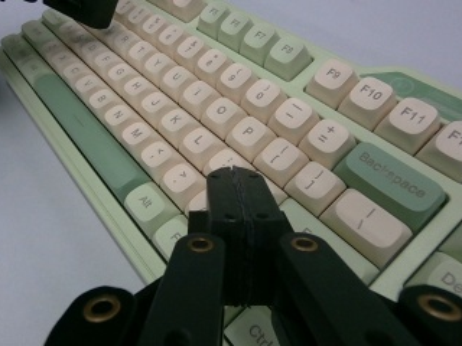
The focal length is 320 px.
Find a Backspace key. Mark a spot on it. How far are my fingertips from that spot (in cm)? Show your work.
Where the fingertips would meet: at (229, 191), depth ≈ 11.2 cm
Backspace key: at (391, 185), depth ≈ 11.5 cm
Forward = object depth − fingertip depth = 11.5 − 11.2 = 0.3 cm
Right of the fingertips ≈ 6.0 cm
Down from the fingertips ≈ -0.2 cm
Straight-line distance = √(forward² + right² + down²) = √(0.3² + 6.0² + (-0.2)²) = 6.0 cm
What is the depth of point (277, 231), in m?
0.076
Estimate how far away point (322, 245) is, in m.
0.069
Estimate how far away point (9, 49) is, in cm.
23.2
